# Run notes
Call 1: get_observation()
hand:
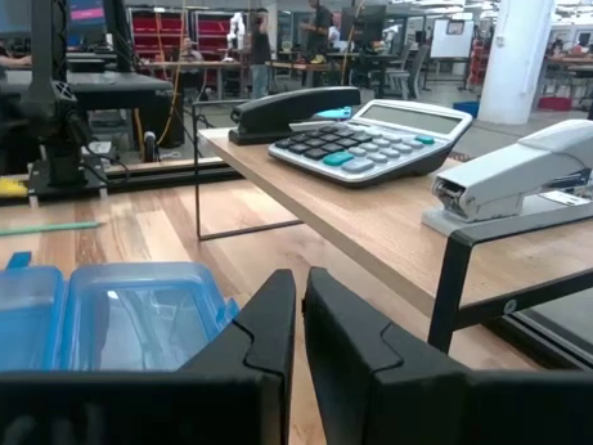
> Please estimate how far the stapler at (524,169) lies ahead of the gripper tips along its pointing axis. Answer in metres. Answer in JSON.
{"value_m": 0.136}
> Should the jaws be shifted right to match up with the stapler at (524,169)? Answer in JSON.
{"value": true}
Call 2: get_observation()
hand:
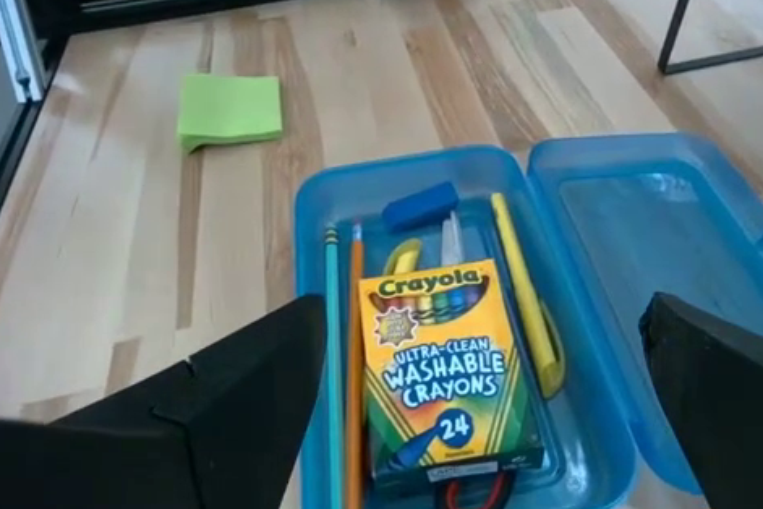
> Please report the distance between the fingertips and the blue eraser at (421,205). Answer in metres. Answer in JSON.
{"value_m": 0.239}
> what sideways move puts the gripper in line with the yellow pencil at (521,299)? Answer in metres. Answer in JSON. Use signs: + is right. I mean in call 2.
{"right_m": 0.037}
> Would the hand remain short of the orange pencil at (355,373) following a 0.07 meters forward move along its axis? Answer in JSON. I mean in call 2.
{"value": true}
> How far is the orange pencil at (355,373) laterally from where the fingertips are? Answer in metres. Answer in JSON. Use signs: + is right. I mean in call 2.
{"right_m": -0.053}
